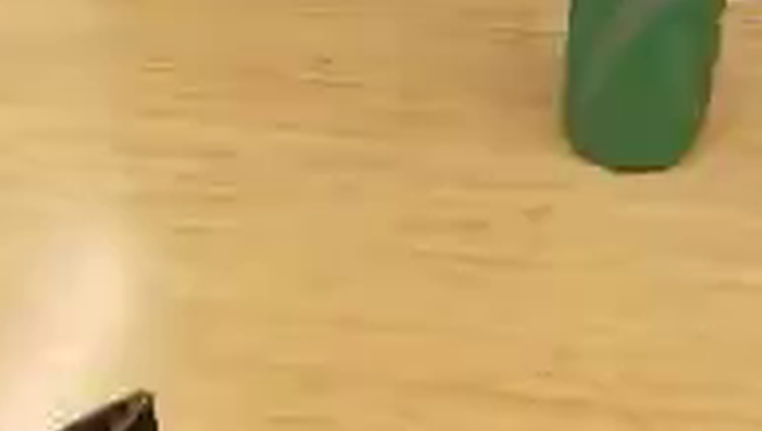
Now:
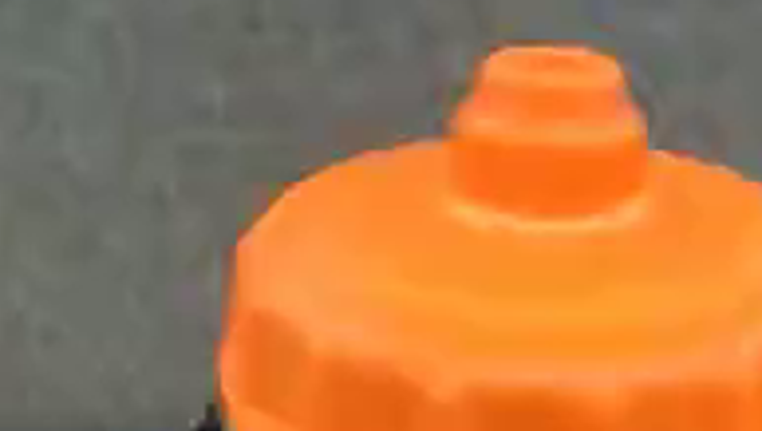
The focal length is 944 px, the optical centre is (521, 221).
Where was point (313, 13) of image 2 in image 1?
out of view
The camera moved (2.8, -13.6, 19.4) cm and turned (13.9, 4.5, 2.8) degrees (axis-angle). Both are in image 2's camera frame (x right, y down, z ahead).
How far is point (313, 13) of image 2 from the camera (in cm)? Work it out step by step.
Same point in image 1: out of view, so can't triangulate
Estimated depth ≈ 38.6 cm
